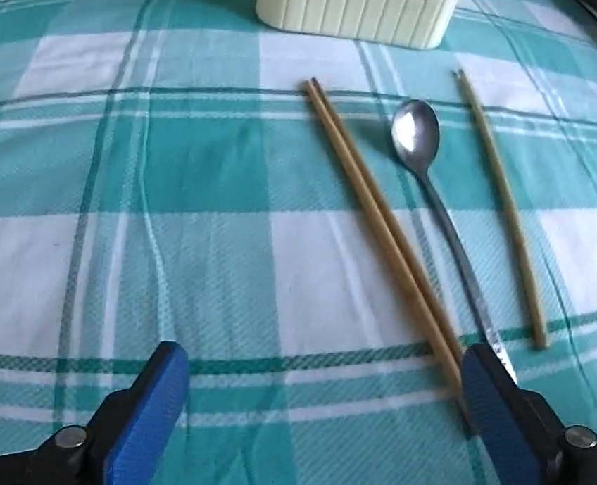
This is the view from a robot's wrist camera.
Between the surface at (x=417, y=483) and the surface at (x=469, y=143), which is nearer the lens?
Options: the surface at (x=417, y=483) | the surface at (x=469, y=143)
the surface at (x=417, y=483)
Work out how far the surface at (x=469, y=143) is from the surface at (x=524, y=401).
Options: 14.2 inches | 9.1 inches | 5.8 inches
9.1 inches
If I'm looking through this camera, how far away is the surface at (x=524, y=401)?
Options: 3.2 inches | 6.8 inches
3.2 inches
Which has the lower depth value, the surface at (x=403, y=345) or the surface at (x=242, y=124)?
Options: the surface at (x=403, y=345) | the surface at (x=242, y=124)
the surface at (x=403, y=345)
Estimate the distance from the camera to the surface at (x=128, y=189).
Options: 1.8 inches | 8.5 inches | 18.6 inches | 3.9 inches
8.5 inches
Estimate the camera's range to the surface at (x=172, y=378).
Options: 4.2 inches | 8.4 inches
4.2 inches
